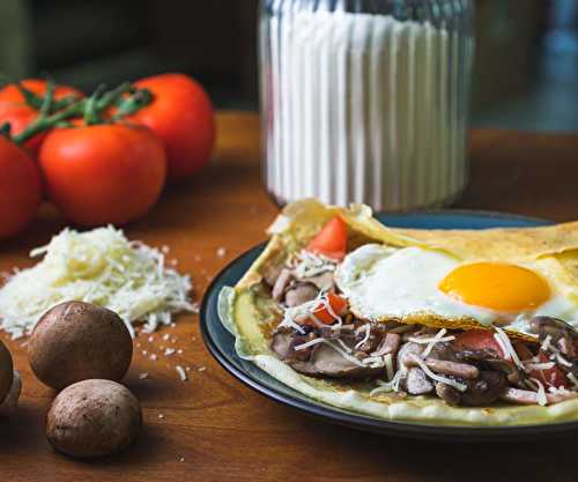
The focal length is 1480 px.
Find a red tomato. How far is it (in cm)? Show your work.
Position in the image: (103, 172)
Edge pixels: (43, 171), (165, 173)
Size in the image = √((165 - 43)² + (173 - 171)²) = 122 px
Actual size ≈ 6.5 cm
Depth = focal length · actual size / size in the image = 1480 · 6.5 / 122 = 78.9 cm
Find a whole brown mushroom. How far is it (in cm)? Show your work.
Position in the image: (79, 345)
Edge pixels: (28, 349), (132, 341)
Size in the image = √((132 - 28)² + (349 - 341)²) = 104 px
Actual size ≈ 4.1 cm
Depth = focal length · actual size / size in the image = 1480 · 4.1 / 104 = 58.3 cm
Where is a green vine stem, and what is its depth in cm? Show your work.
Position in the image: (84, 109)
Edge pixels: (0, 130), (152, 94)
Size in the image = √((152 - 0)² + (130 - 94)²) = 156 px
Actual size ≈ 8.6 cm
Depth = focal length · actual size / size in the image = 1480 · 8.6 / 156 = 81.6 cm
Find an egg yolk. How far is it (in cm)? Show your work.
Position in the image: (496, 287)
Edge pixels: (442, 281), (549, 291)
Size in the image = √((549 - 442)² + (291 - 281)²) = 107 px
Actual size ≈ 4.3 cm
Depth = focal length · actual size / size in the image = 1480 · 4.3 / 107 = 59.5 cm
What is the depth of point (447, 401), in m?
0.548
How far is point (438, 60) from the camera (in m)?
0.762
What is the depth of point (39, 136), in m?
0.823
